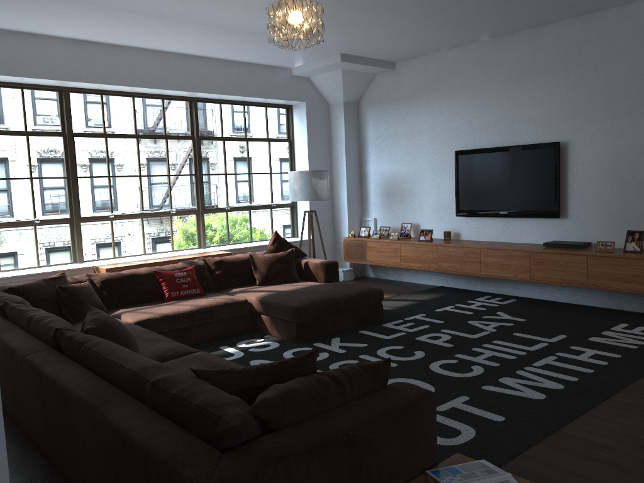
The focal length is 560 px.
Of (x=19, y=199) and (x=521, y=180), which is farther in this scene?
(x=521, y=180)

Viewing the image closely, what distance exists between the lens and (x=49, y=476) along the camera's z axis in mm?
2771

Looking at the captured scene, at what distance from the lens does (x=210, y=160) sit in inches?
287

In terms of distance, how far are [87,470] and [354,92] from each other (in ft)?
21.3

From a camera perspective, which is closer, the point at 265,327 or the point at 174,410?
the point at 174,410

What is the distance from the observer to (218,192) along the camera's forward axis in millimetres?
7389

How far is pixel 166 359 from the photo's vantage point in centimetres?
353

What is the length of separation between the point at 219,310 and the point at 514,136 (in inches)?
151

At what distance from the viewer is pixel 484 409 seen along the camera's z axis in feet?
11.0

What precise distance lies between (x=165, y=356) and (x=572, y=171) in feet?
15.0

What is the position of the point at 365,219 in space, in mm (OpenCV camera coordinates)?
(642, -319, 8188)

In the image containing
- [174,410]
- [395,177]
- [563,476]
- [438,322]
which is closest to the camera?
[174,410]

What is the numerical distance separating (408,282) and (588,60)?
3510mm

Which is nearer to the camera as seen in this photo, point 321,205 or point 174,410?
point 174,410

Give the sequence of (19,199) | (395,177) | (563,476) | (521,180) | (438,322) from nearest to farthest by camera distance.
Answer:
(563,476) → (438,322) → (19,199) → (521,180) → (395,177)

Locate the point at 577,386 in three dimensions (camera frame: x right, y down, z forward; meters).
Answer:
(1.67, 0.95, 3.64)

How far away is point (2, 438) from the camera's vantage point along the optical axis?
1.14 m

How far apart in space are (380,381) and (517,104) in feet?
16.2

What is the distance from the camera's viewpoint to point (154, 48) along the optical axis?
626cm

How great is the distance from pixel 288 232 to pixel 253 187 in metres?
0.92

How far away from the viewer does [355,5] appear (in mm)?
5070

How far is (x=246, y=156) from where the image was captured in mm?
7651

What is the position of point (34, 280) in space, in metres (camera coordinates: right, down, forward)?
(-2.90, 0.39, 5.63)
